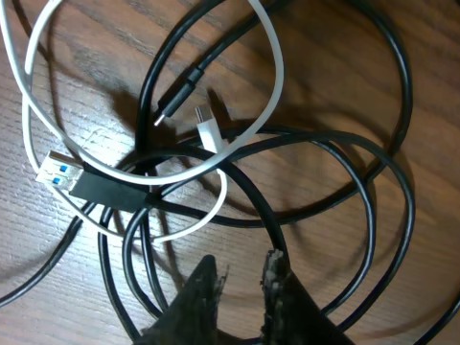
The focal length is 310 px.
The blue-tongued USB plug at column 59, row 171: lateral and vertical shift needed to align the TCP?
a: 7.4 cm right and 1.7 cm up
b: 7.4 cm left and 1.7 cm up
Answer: b: 7.4 cm left and 1.7 cm up
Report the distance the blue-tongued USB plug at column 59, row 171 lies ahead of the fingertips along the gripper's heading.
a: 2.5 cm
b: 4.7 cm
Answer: b: 4.7 cm
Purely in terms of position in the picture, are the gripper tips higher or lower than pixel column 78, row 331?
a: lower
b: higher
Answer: b: higher
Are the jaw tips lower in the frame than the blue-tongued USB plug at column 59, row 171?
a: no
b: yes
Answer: b: yes
